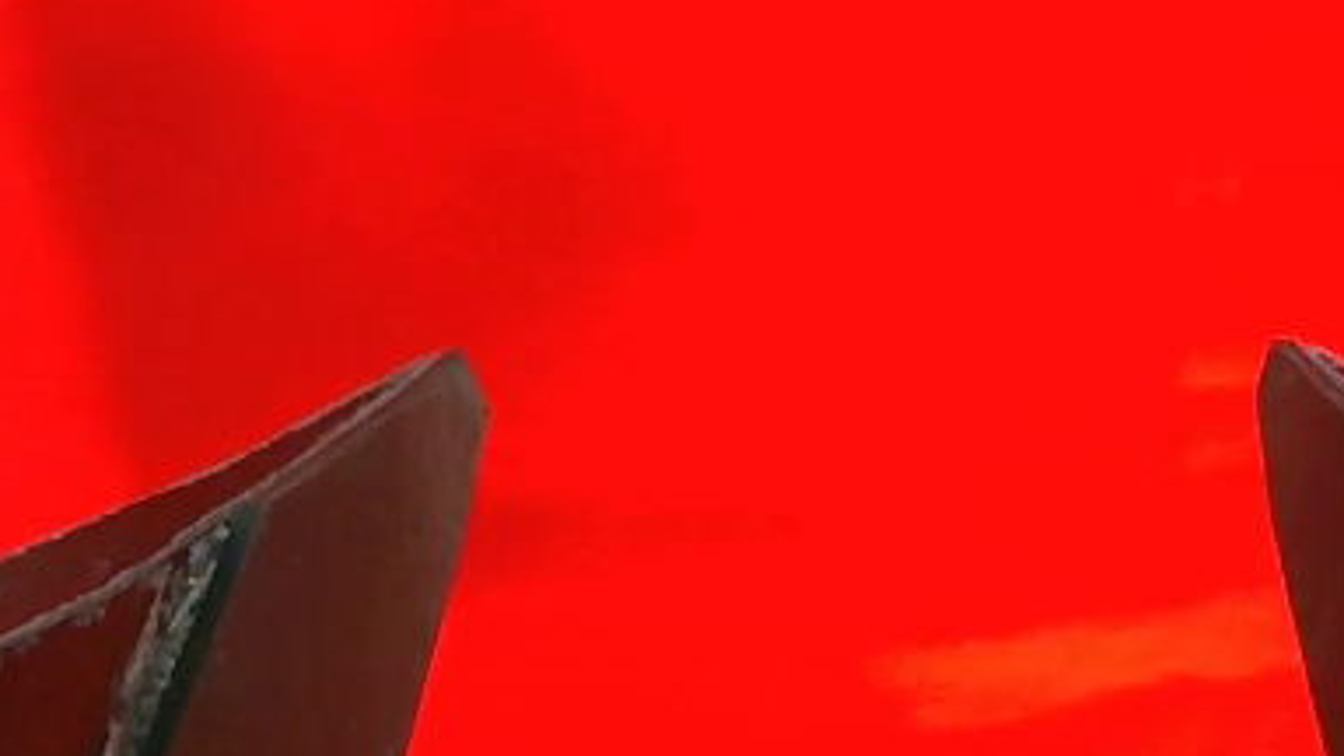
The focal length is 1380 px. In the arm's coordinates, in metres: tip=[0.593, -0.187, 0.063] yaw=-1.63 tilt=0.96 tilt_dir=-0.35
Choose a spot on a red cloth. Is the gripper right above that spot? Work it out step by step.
Red cloth: at (866, 120)
Where the gripper would land: (753, 355)
Offset right in the image ≈ 0.016 m
Offset up in the image ≈ 0.033 m
Image right, in the arm's axes = (cos(yaw), sin(yaw)) = (cos(-1.63), sin(-1.63)) = (-0.059, -0.998)
Image up, in the arm's axes = (-sin(yaw), cos(yaw)) = (0.998, -0.059)
Move = offset right × image right + offset up × image up = 0.016 × (-0.059, -0.998) + 0.033 × (0.998, -0.059) = (0.032, -0.018) m
Goal = tip + move = (0.593, -0.187) + (0.032, -0.018) = (0.625, -0.205) m
Length of the move = √(0.032² + (-0.018)²) = 0.037 m
Lined up (within 0.02 m)? 0.037 ≥ 0.02, so no
